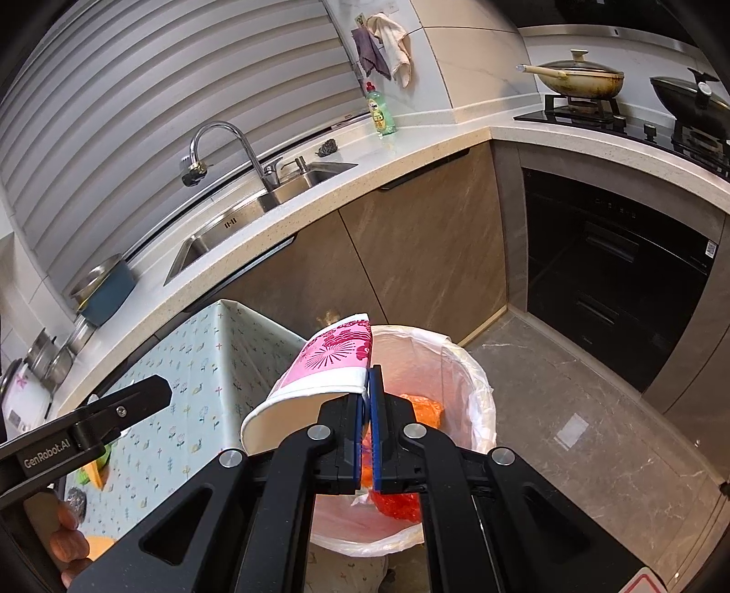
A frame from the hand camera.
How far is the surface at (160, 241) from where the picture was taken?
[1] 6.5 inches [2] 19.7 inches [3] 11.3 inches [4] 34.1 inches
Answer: [4]
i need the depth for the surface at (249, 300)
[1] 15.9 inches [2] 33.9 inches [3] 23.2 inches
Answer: [3]
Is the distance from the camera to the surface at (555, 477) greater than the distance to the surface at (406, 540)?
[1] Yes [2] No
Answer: [1]
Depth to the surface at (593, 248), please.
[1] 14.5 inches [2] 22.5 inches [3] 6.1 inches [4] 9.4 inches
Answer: [2]
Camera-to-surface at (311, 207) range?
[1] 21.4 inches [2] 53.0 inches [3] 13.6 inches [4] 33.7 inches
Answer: [1]
